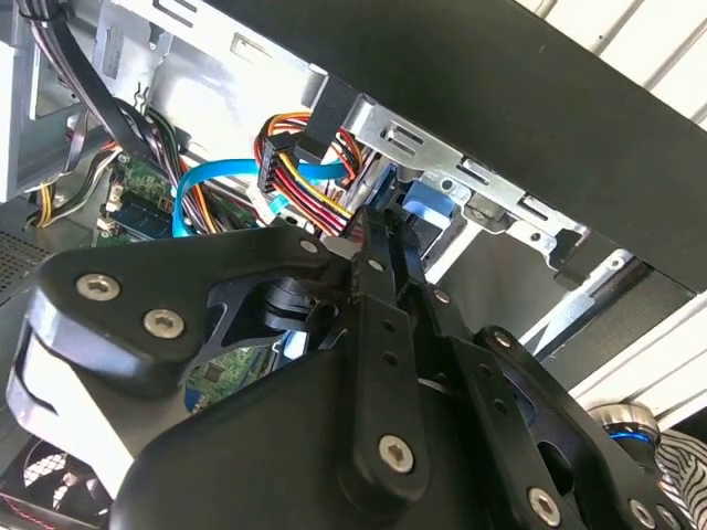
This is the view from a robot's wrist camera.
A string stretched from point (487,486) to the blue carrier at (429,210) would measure 8.9 cm.
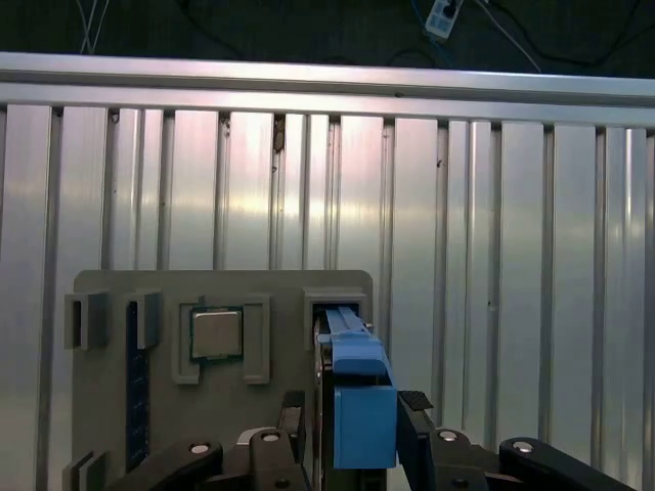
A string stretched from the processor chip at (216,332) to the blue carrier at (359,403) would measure 16.4 cm.
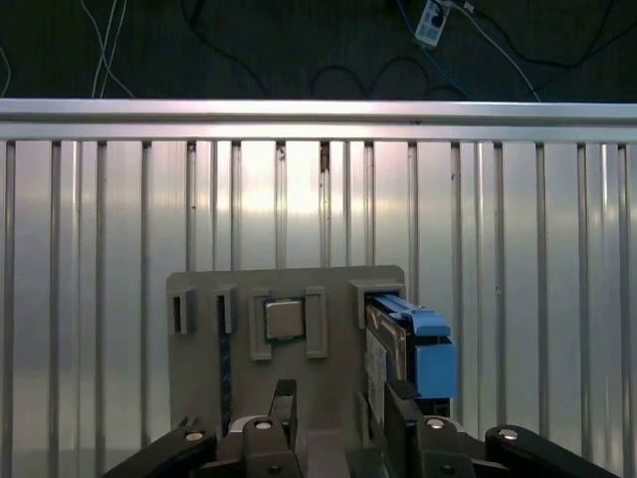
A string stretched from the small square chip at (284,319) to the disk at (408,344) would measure 15.5 cm.
